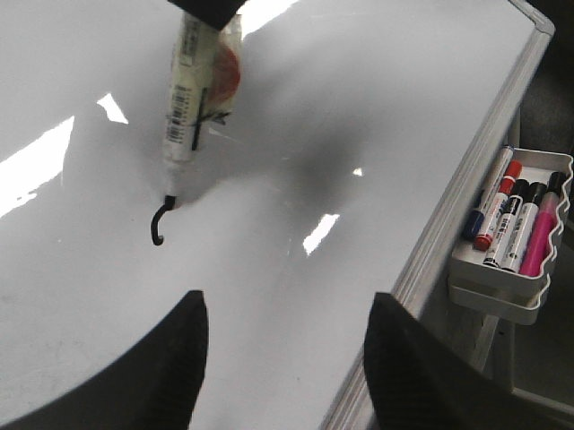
the surface at (299, 344) distance from lens - 21.0 centimeters
real distance the surface at (369, 187) to the surface at (251, 116) - 8.3 centimeters
the surface at (545, 245) vs the surface at (462, 113) nearer - The surface at (462, 113)
